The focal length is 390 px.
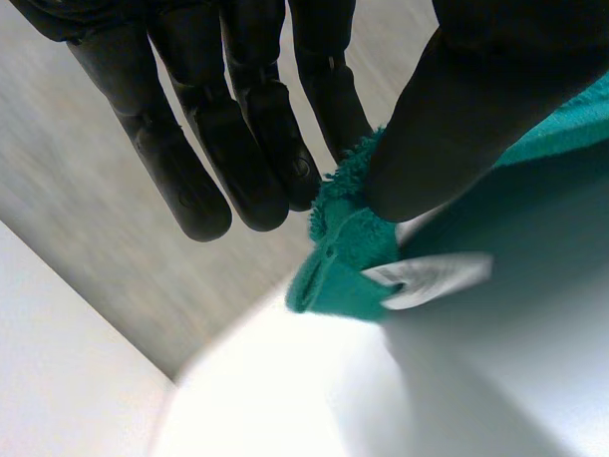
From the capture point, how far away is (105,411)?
46.9 cm

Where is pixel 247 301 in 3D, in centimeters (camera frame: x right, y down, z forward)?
(-9.1, 11.8, 62.9)

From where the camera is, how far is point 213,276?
2.030ft

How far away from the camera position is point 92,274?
59.9 centimetres

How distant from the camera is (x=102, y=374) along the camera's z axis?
20.08 inches

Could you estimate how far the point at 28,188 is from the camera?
57.6 cm

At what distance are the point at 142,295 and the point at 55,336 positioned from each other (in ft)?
0.448

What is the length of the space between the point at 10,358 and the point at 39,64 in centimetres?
40.3

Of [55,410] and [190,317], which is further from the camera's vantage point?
[190,317]

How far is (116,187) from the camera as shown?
588 mm

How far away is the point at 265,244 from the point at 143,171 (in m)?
0.215

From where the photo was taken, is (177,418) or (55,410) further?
(177,418)

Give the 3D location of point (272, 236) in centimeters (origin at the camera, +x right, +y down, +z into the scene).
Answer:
(-5.0, 1.4, 62.0)

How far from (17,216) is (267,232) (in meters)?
0.371

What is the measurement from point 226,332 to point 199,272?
10.7 centimetres

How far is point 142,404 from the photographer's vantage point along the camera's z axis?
0.529m

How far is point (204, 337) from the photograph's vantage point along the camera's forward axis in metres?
0.629

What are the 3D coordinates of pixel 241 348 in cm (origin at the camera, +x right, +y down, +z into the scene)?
(-9.9, 19.0, 61.6)

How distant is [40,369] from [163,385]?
20.4 centimetres

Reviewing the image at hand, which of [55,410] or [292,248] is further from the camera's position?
[292,248]

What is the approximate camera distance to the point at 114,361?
548mm
